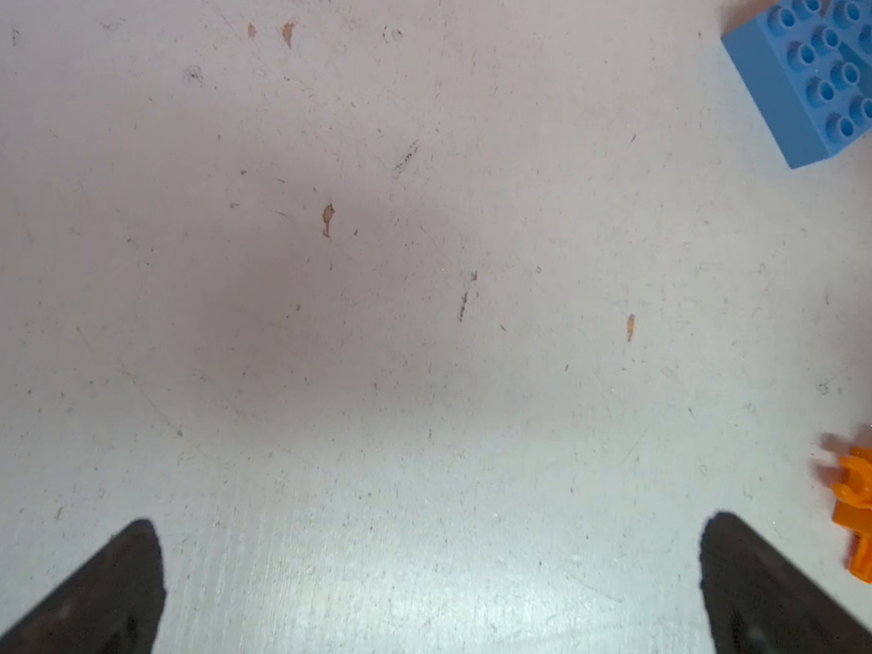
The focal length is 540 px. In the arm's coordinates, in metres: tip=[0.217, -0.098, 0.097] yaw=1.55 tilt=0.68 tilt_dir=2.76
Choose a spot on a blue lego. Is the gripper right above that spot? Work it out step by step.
Blue lego: pixel (784, 47)
Spot straight below the gripper: (349, 455)
Gap right in the image ≈ 0.173 m
Gap up in the image ≈ 0.146 m
Image right, in the arm's axes = (cos(yaw), sin(yaw)) = (cos(1.55), sin(1.55)) = (0.021, 1.000)
Image up, in the arm's axes = (-sin(yaw), cos(yaw)) = (-1.000, 0.021)
Move = gap right * image right + gap up * image up = 0.173 * (0.021, 1.000) + 0.146 * (-1.000, 0.021) = (-0.142, 0.176) m
Target = tip + move = (0.217, -0.098) + (-0.142, 0.176) = (0.075, 0.078) m
Length of the move = sqrt((-0.142)^2 + 0.176^2) = 0.226 m
Lined up (within 0.02 m)? 0.226 >= 0.02, so no
